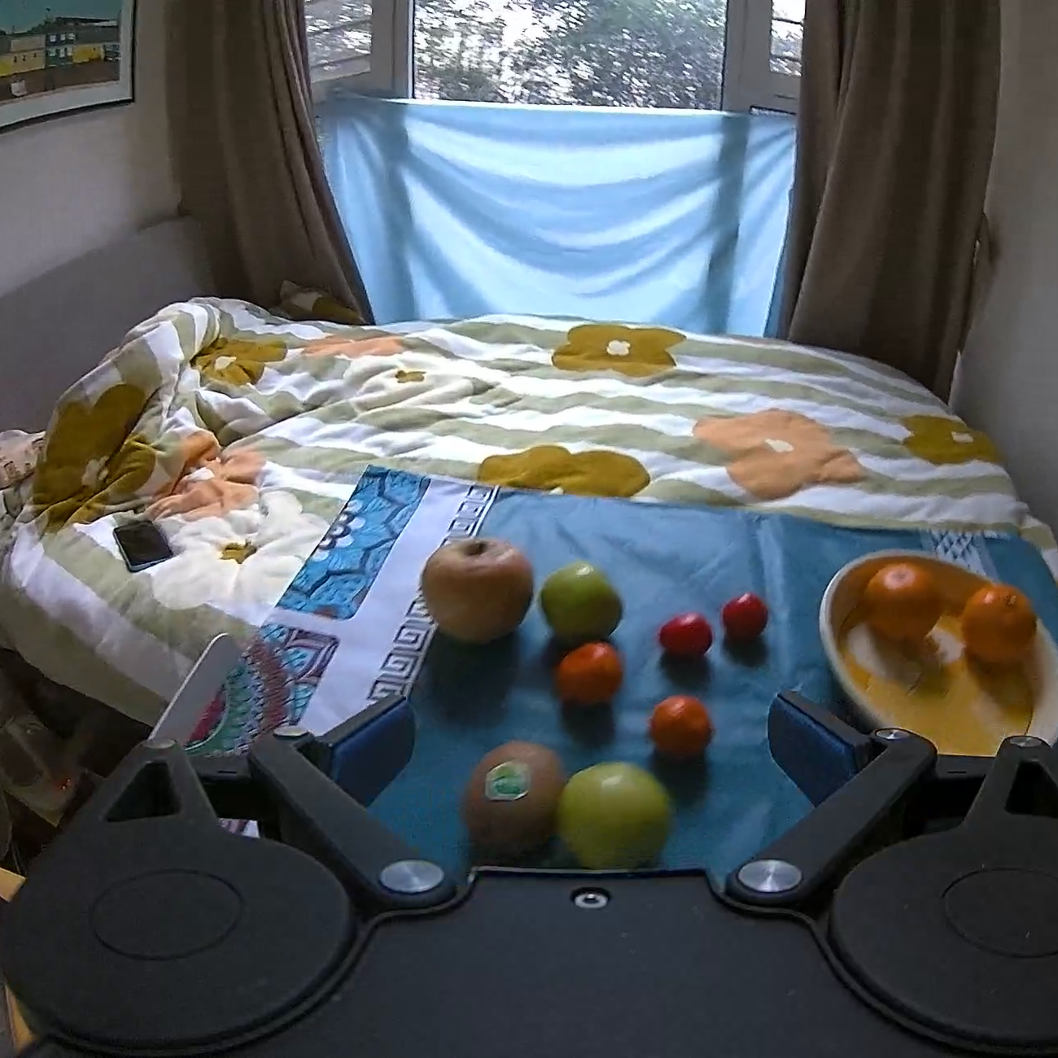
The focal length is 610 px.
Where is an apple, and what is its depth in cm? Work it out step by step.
Position in the image: (477, 585)
Edge pixels: (421, 590), (533, 590)
Apparent size = 533 - 421 = 112 px
Actual size ~ 7.1 cm
Depth = focal length * actual size / apparent size = 610 * 7.1 / 112 = 38.7 cm
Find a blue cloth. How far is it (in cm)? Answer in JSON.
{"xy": [468, 207], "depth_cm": 146.4}
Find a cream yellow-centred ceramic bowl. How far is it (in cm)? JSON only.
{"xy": [933, 692], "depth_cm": 36.5}
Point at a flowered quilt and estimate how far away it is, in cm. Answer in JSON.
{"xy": [233, 424], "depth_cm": 99.4}
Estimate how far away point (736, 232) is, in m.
1.469
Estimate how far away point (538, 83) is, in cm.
123.7
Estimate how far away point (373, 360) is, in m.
1.160
